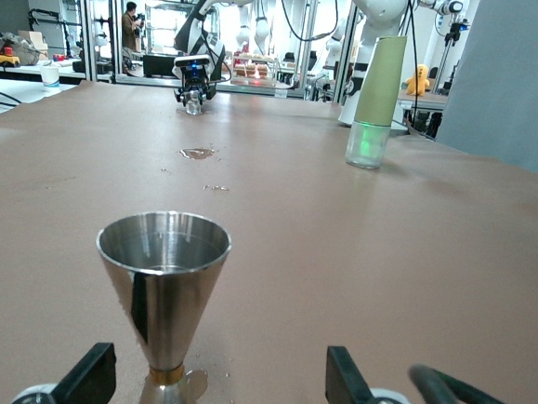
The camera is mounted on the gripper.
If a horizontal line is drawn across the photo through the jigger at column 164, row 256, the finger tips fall below it.
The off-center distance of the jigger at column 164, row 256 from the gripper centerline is 1 inch left.
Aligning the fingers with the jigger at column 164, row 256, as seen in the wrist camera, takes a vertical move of 2 inches up.
